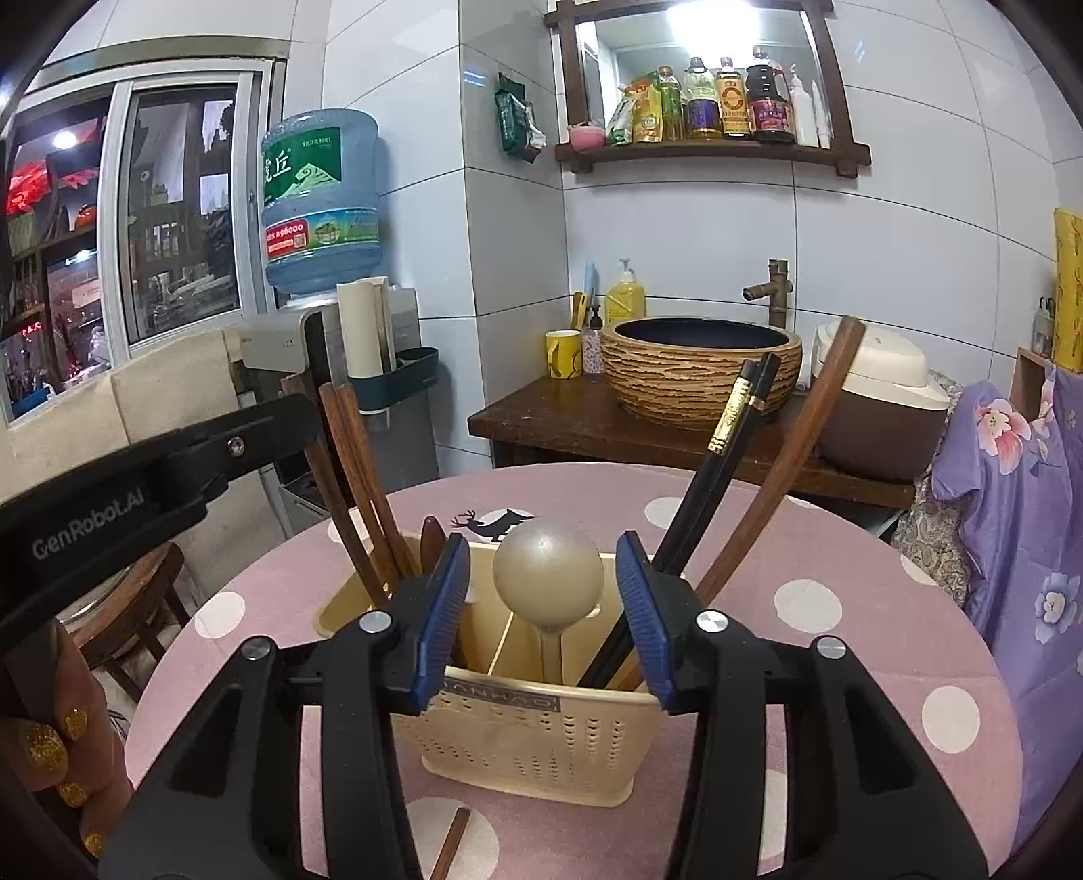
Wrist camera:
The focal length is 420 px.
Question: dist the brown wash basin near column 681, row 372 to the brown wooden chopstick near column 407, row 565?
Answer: Around 50.3cm.

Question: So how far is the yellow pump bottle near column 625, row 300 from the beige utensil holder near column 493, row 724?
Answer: Around 93.9cm.

